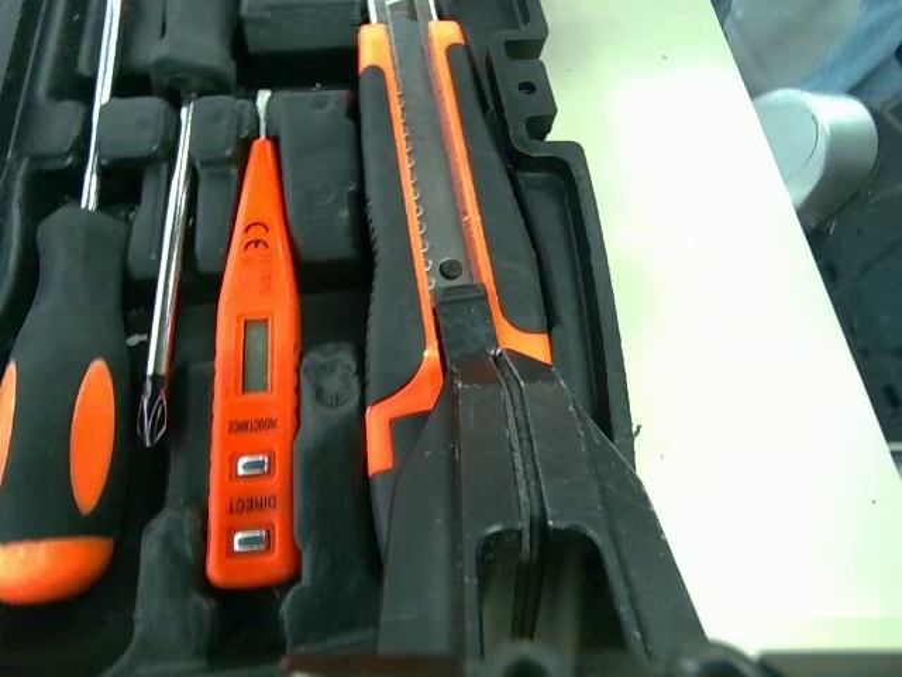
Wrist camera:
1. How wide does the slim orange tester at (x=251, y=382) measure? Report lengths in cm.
1.7 centimetres.
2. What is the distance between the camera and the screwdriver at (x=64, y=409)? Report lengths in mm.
110 millimetres.
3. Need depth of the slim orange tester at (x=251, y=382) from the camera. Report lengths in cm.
11.6 centimetres.
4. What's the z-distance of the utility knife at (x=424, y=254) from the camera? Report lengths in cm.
12.1 centimetres.
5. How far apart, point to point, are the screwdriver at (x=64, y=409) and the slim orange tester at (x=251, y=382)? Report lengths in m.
0.036 metres.
